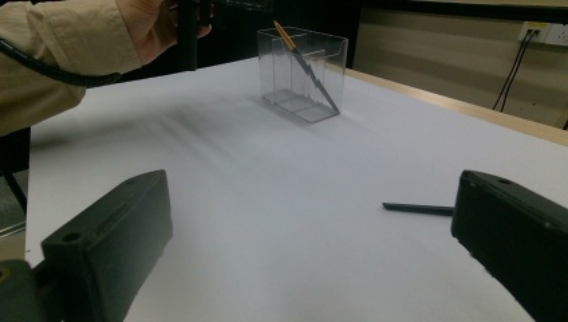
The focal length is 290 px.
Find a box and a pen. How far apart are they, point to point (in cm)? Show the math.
Box: at (291, 89), depth ≈ 39.3 cm
Pen: at (288, 43), depth ≈ 35.9 cm
Gap across the image ≈ 4.8 cm
Depth gap = 39.3 − 35.9 = 3.4 cm
Total distance = √(gap across the image² + depth gap²) = √(4.8² + 3.4²) = 5.9 cm
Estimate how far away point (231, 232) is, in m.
0.230
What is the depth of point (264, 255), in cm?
21.0
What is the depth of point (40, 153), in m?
0.339
